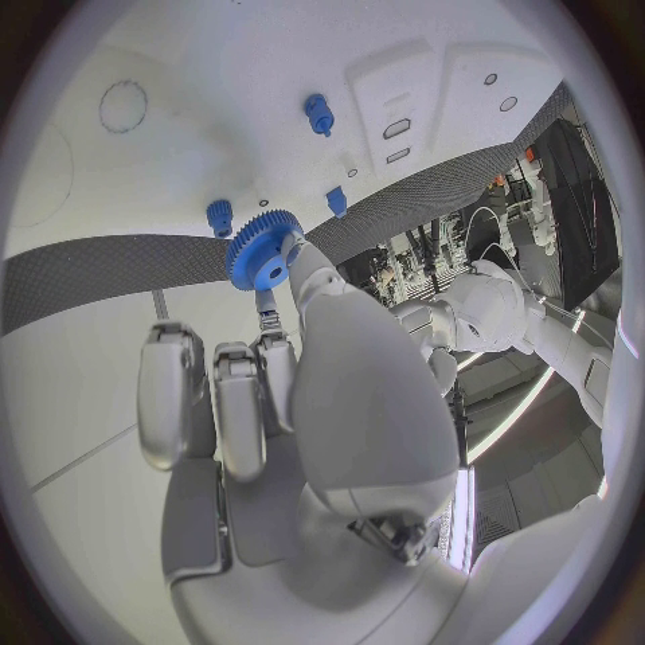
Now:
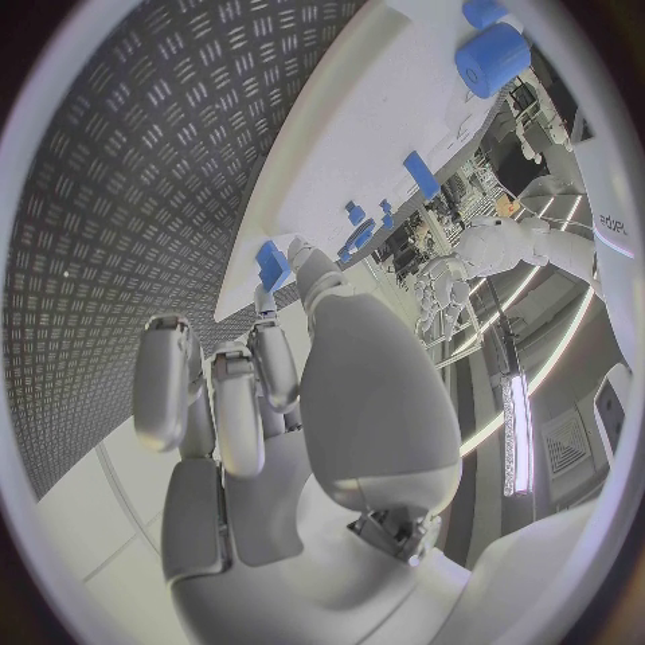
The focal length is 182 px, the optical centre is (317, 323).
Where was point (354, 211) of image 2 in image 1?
moved
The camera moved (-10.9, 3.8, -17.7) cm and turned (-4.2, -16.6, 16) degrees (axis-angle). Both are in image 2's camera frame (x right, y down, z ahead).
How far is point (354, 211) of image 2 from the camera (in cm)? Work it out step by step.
In image 1: it moved, so can't triangulate
Depth by eye ≈ 13.6 cm
